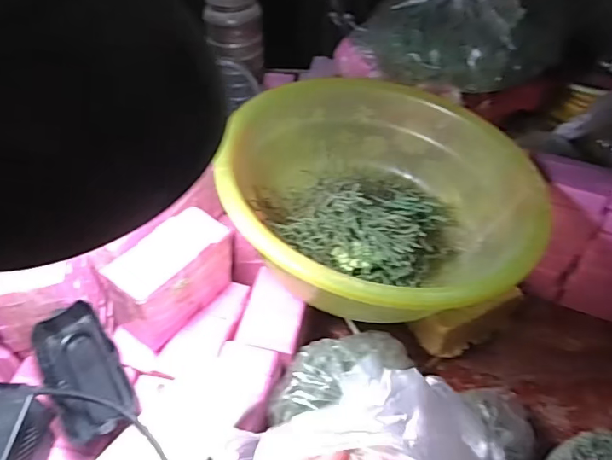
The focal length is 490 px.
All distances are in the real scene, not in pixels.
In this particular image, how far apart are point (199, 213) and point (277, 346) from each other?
0.122 m

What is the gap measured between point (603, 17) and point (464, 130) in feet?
1.243

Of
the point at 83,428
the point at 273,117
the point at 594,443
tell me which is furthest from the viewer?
the point at 273,117

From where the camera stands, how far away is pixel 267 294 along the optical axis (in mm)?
424

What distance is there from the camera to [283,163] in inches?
19.67

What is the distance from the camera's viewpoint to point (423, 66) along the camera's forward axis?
531 millimetres

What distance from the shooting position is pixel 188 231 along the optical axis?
1.228 feet

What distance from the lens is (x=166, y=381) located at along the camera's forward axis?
35.0 cm

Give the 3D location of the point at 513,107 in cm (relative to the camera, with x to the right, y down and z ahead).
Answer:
(22.5, -13.4, 56.8)

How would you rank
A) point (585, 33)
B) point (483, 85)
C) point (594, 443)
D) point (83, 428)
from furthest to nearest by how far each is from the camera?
point (585, 33)
point (483, 85)
point (594, 443)
point (83, 428)

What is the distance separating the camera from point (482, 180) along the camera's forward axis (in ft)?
1.561

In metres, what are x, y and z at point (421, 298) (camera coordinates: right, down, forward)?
(0.075, 0.046, 0.333)

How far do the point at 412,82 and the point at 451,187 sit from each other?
133 mm

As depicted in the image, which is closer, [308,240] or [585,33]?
[308,240]

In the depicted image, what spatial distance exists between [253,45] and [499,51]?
34.8 centimetres

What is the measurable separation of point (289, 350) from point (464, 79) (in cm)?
34.1

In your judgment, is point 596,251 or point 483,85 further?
point 483,85

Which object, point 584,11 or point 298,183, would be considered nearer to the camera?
point 298,183

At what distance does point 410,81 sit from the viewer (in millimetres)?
558

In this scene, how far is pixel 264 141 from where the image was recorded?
1.550 feet

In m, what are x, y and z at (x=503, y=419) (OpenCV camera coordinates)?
(0.138, 0.135, 0.357)

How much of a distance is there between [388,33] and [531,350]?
0.350 meters

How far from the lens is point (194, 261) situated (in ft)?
1.186
